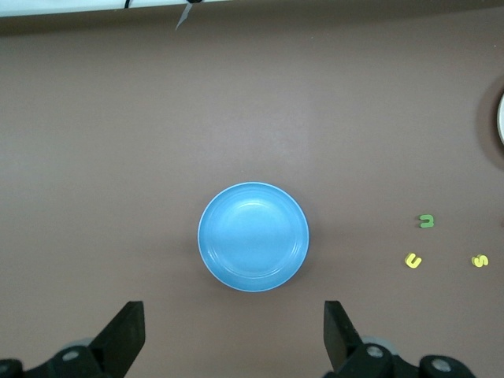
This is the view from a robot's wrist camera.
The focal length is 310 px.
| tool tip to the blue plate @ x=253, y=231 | 40 cm |
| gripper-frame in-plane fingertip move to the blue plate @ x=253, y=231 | right by 1 cm; down by 5 cm |
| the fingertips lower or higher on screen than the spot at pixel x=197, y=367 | higher |
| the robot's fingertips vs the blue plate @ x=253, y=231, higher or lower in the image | lower |
